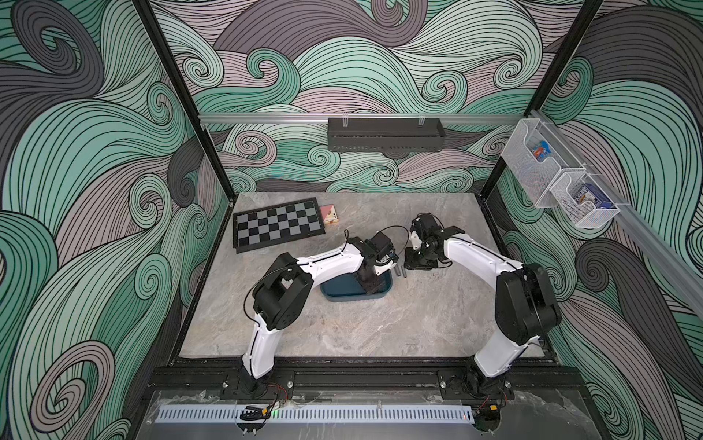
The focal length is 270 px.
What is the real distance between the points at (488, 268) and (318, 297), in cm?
57.4
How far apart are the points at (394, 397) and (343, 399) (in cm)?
14.0
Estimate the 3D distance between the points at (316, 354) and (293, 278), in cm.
38.0
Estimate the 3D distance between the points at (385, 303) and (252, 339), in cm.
46.7
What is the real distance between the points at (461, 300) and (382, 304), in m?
0.271
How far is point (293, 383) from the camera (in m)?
0.751
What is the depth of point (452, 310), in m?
0.890
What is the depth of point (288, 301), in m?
0.500
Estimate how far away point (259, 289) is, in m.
0.538
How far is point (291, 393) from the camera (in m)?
0.731
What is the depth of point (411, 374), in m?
0.776
